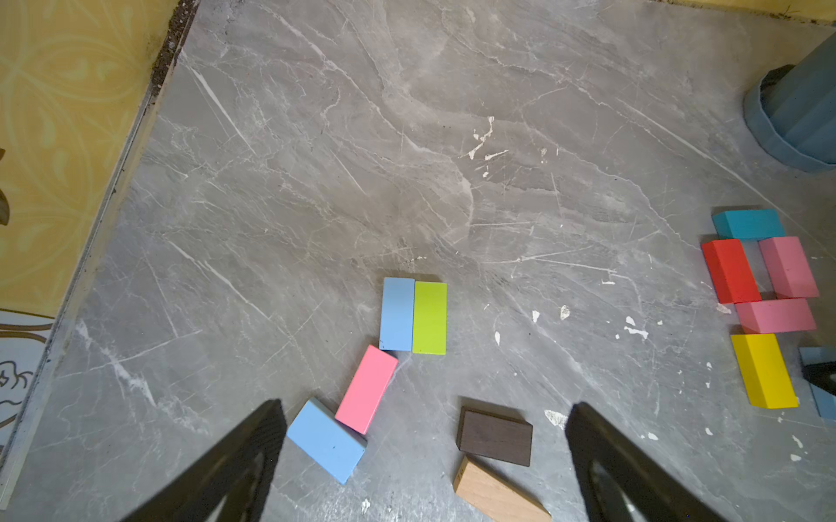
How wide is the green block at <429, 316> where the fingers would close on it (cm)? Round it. That'd be about 3 cm.
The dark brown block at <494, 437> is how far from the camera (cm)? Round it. About 24 cm.
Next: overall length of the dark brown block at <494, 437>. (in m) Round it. It comes to about 0.06 m.
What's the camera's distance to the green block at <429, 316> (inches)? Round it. Depth: 10 in.
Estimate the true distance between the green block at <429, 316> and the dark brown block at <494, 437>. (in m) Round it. I'd say 0.11 m.
